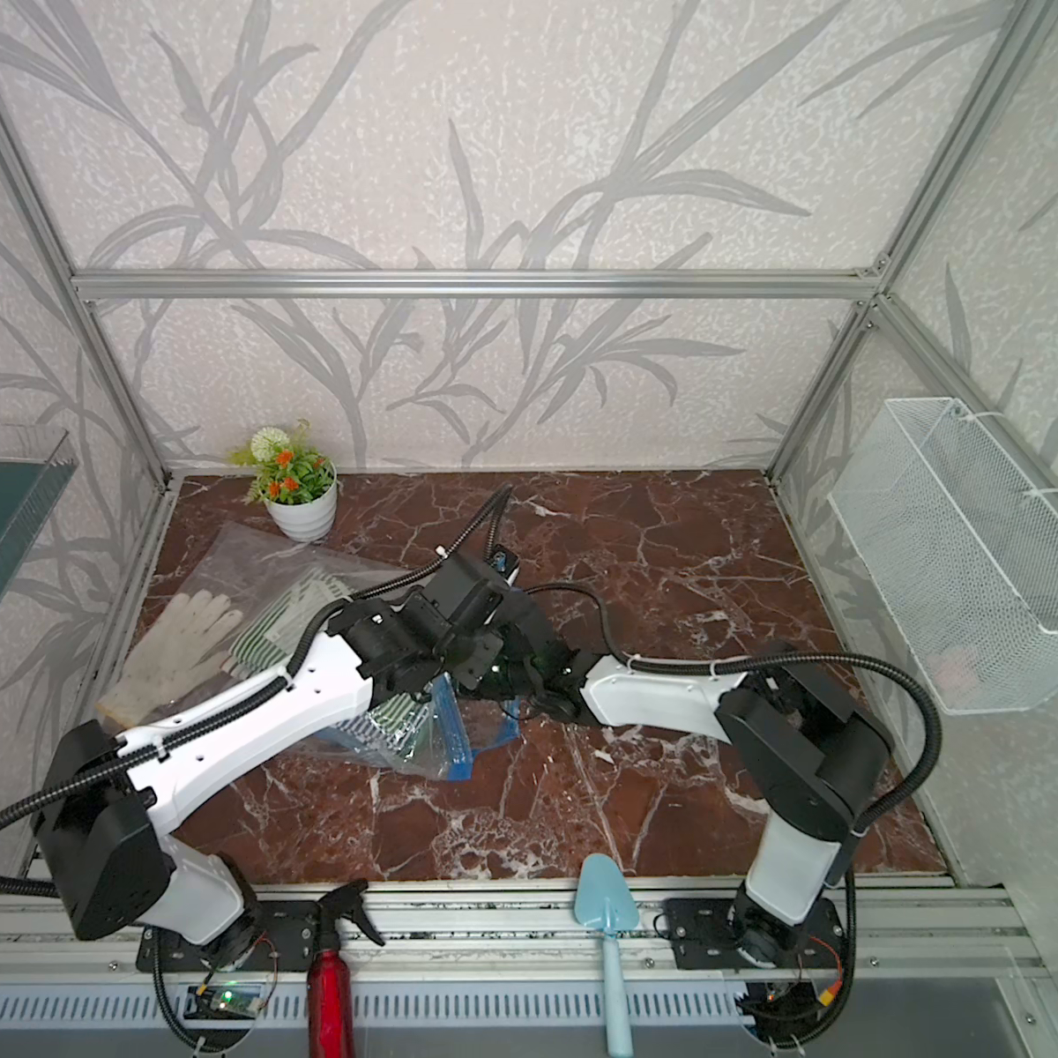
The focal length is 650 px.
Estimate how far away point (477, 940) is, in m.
0.76
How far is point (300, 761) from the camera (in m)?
0.89
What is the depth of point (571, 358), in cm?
109.2
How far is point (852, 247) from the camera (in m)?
0.94
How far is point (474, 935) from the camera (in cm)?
76.4
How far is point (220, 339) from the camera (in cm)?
105.2
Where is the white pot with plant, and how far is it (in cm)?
(295, 481), 100.4 cm
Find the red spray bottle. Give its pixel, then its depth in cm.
(330, 986), 69.5 cm
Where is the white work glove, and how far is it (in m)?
(191, 624), 1.016 m
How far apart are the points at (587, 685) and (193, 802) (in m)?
0.38
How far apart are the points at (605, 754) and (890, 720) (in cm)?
45.2
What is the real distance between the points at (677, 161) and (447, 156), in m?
0.30
